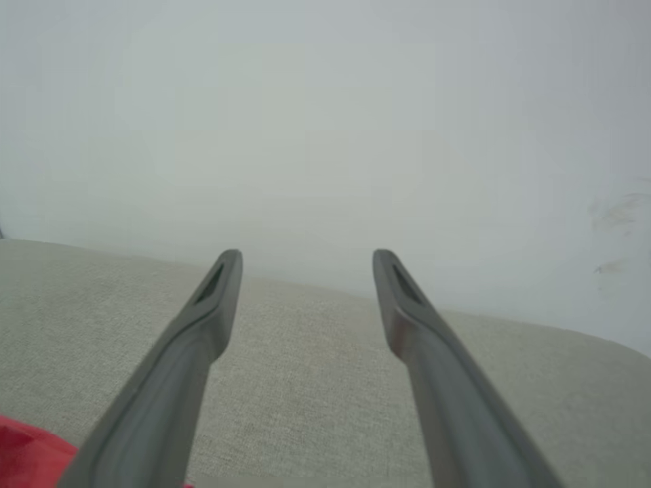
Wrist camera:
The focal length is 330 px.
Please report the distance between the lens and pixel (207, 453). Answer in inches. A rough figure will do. Roughly 9 inches
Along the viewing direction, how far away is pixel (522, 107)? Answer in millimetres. Roughly 494 millimetres
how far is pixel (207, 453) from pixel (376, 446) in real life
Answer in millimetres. Roughly 125 millimetres
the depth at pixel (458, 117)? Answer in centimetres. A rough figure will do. Roughly 52 centimetres
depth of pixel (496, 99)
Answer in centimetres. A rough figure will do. Roughly 50 centimetres
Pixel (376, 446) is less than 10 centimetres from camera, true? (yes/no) No
